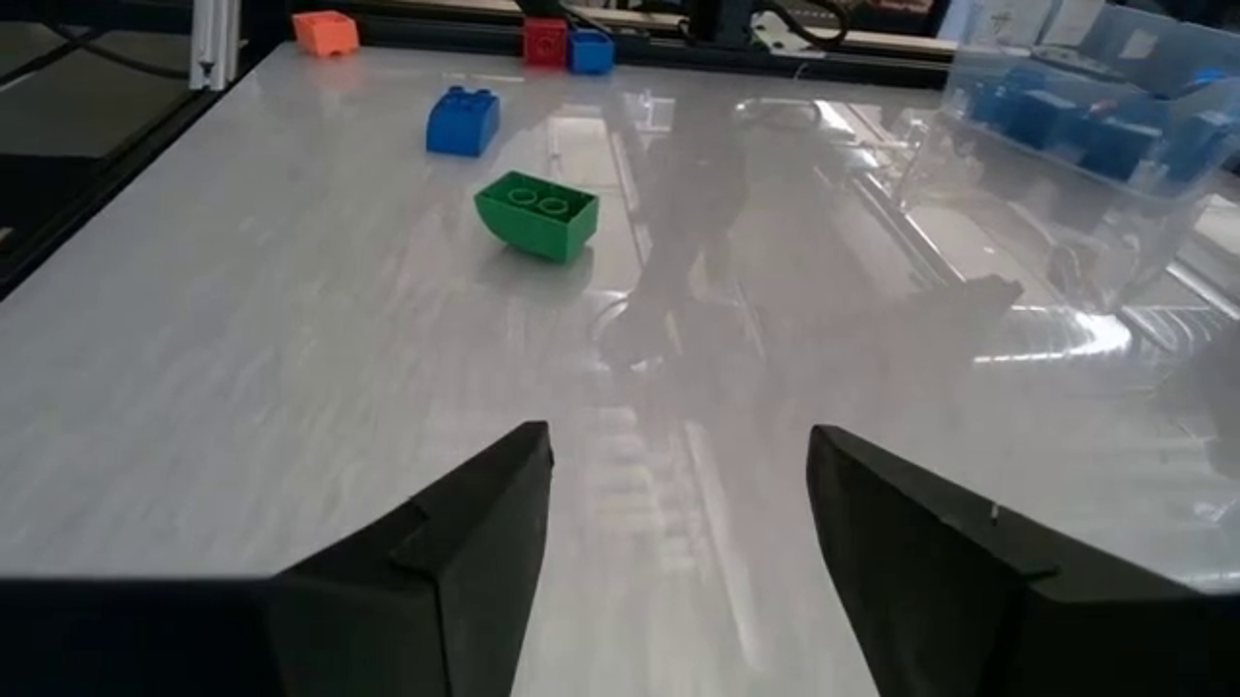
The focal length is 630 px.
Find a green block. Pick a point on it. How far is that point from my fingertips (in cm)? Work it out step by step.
Where the fingertips would meet: pixel (677, 452), depth ≈ 10.9 cm
Green block: pixel (537, 215), depth ≈ 27.4 cm
Forward = object depth − fingertip depth = 27.4 − 10.9 = 16.5 cm
Right of the fingertips ≈ -4.5 cm
Down from the fingertips ≈ -7.5 cm
Total distance = √(forward² + right² + down²) = √(16.5² + (-4.5)² + (-7.5)²) = 18.7 cm
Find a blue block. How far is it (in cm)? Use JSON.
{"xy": [460, 121], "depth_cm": 35.2}
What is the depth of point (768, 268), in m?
0.307
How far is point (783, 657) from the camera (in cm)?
16.4
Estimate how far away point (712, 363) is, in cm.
25.0
